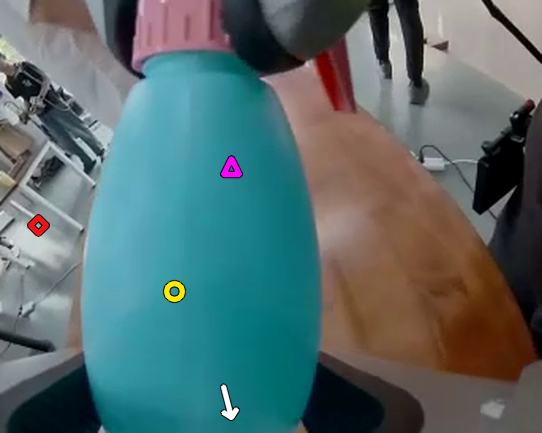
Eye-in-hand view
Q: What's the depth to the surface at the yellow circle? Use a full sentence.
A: The distance between the lens and the surface at the yellow circle is 33 mm.
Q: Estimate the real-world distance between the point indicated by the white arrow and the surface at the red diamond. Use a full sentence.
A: The distance separating the point indicated by the white arrow and the surface at the red diamond is roughly 3805 mm.
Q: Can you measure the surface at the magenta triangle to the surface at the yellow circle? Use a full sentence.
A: Between the surface at the magenta triangle and the surface at the yellow circle, the distance is 22 mm.
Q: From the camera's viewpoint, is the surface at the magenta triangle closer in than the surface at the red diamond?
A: yes
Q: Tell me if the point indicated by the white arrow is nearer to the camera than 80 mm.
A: yes
